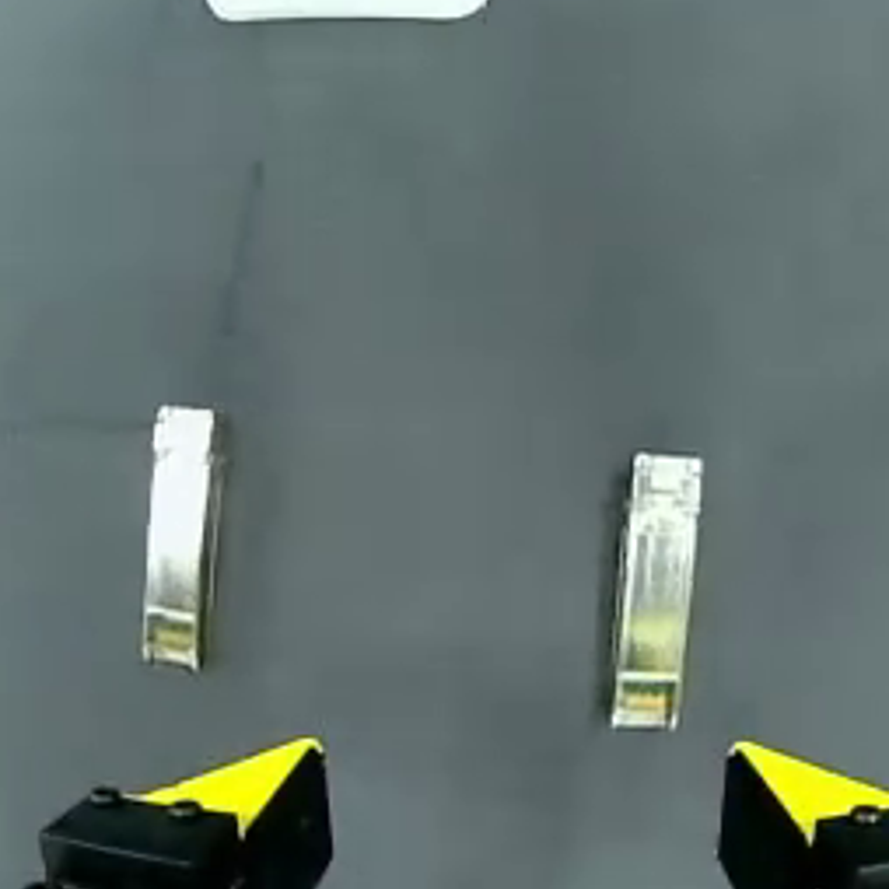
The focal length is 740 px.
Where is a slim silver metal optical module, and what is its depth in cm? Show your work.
Location: (666, 484)
Opposite edges: (643, 725), (666, 456)
Size in pixels = sqrt((666 - 643)^2 + (725 - 456)^2) = 270 px
True size: about 5.8 cm
Depth = focal length * true size / size in pixels = 740 * 5.8 / 270 = 15.9 cm
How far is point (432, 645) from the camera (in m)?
0.154
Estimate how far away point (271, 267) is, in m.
0.159
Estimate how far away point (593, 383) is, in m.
0.159
